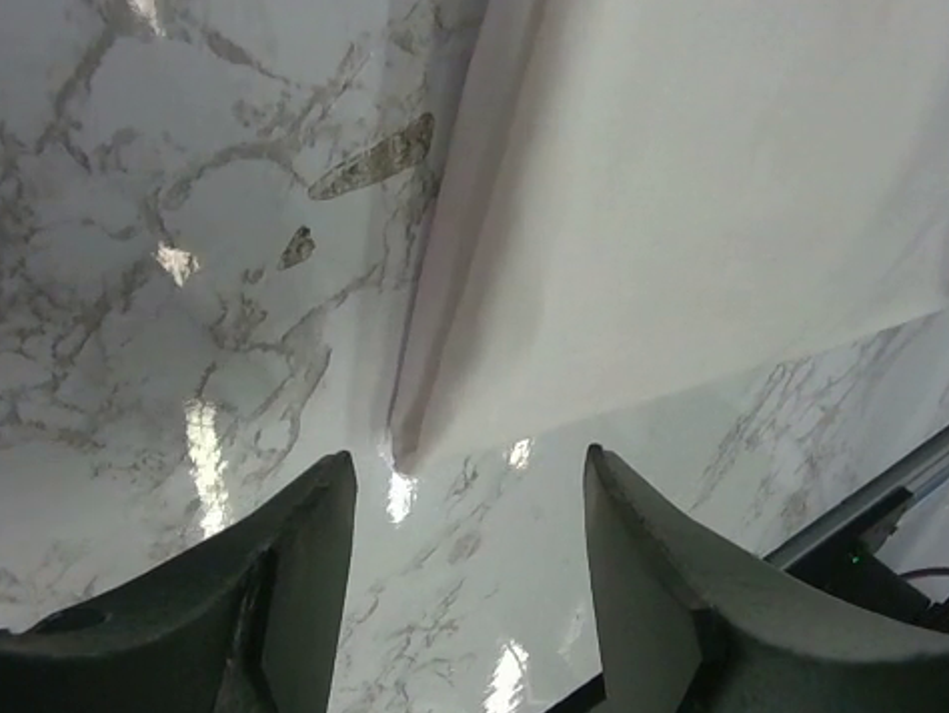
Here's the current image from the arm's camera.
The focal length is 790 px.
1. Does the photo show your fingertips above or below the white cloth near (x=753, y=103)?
below
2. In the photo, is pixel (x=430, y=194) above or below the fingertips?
above
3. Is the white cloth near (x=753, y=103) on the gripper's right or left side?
right
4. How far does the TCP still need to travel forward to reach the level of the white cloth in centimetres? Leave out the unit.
7.4
